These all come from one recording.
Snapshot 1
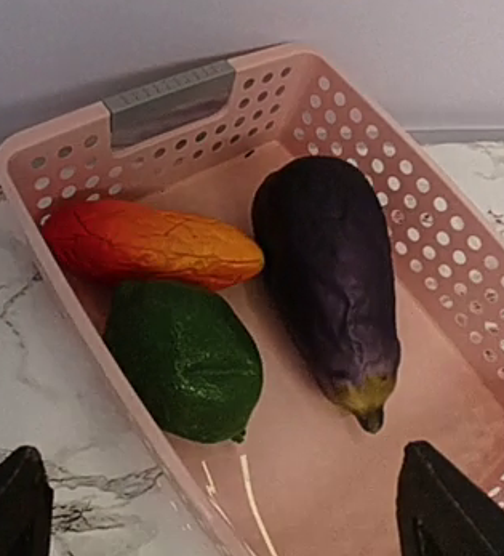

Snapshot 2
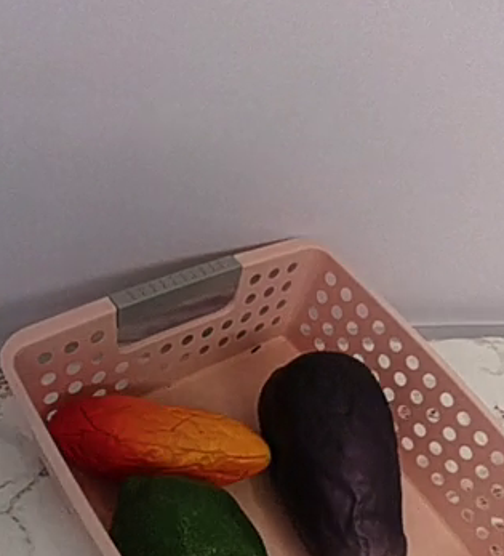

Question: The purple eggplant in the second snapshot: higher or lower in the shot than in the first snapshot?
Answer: lower

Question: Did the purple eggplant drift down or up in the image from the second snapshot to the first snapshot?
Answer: up

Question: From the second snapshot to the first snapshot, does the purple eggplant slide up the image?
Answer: yes

